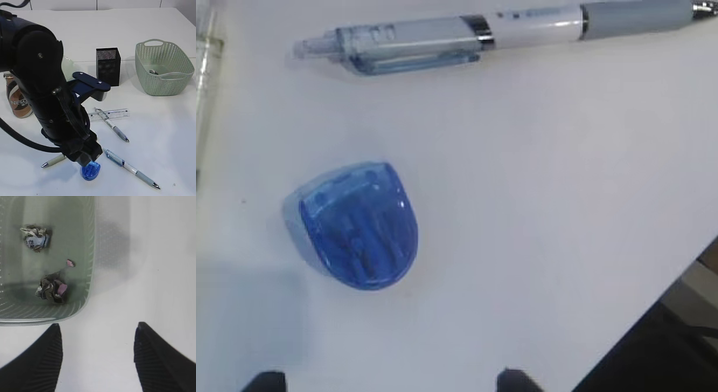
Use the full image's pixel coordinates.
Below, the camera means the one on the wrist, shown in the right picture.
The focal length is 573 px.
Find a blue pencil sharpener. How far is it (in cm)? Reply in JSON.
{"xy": [358, 227], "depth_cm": 19.4}
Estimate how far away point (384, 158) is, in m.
0.207
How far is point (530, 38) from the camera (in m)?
0.197
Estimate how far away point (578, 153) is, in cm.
21.4
